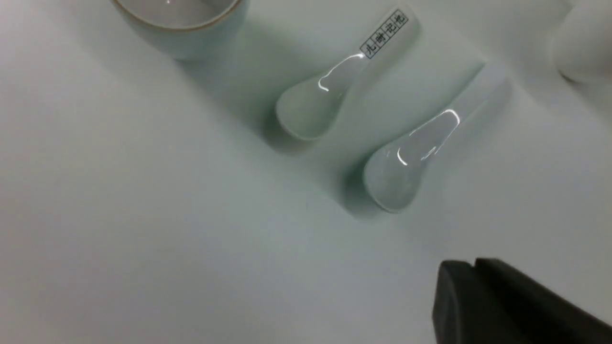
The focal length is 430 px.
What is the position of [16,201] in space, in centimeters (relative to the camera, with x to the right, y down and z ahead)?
(-17.8, 1.3, 26.0)

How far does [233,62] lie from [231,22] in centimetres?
6.4

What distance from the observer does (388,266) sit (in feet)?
0.960

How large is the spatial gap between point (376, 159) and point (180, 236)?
139 millimetres

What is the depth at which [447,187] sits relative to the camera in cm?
30.7

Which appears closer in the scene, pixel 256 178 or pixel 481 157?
pixel 256 178

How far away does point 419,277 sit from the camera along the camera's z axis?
0.295 m

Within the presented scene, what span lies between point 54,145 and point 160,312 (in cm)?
12.2

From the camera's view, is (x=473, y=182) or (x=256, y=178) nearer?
(x=256, y=178)

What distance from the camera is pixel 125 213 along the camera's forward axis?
0.883ft

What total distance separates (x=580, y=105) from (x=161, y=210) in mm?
315

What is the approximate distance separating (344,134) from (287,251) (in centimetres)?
8.9

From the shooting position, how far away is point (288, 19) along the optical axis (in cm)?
30.3

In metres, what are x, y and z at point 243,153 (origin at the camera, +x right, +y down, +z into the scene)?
(-0.047, -0.017, 0.286)

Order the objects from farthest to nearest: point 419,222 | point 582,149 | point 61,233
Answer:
point 582,149 > point 419,222 > point 61,233

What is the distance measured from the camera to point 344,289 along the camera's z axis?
0.936 feet

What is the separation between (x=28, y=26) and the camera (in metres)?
0.274

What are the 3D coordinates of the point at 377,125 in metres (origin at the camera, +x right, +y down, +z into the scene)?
(0.044, -0.038, 0.305)

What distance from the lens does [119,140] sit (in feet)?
0.900

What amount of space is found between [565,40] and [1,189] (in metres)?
0.376

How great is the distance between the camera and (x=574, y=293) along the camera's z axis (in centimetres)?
31.3

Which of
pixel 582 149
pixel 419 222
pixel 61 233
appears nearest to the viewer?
pixel 61 233
